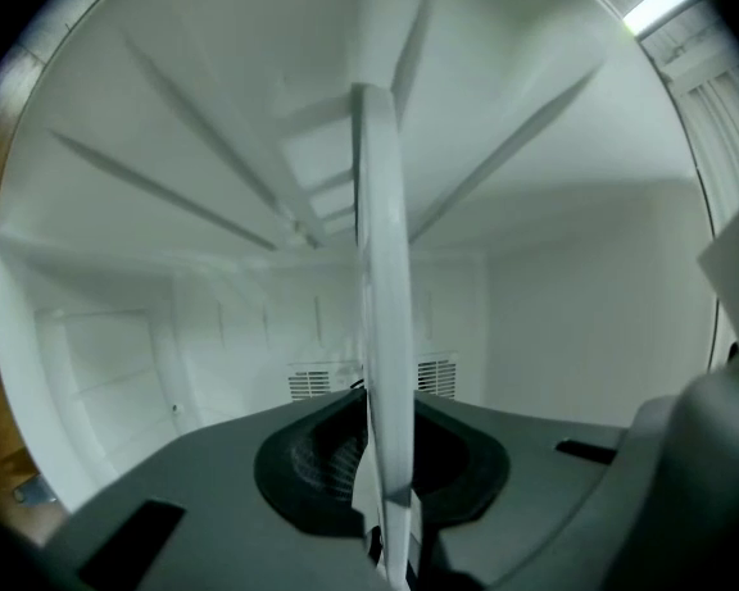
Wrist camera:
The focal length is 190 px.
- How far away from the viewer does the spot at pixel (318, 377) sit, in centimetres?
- ~20.8 centimetres
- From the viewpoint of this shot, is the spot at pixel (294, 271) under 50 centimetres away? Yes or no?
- yes
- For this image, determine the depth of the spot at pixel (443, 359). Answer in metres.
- ~0.211 metres
